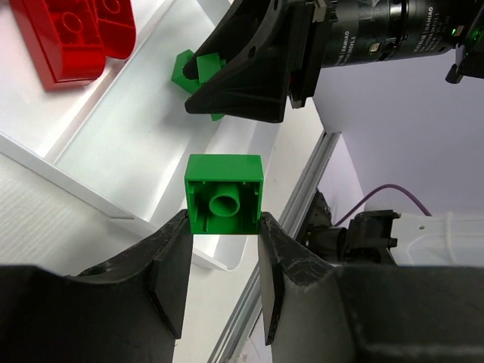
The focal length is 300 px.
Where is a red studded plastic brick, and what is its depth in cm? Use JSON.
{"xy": [57, 28], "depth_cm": 18.8}
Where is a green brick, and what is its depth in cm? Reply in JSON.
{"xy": [224, 184], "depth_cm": 12.6}
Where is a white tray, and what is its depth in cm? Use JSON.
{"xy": [115, 140], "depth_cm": 25.5}
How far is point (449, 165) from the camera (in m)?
0.613
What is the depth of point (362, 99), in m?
0.598
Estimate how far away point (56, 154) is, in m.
0.217
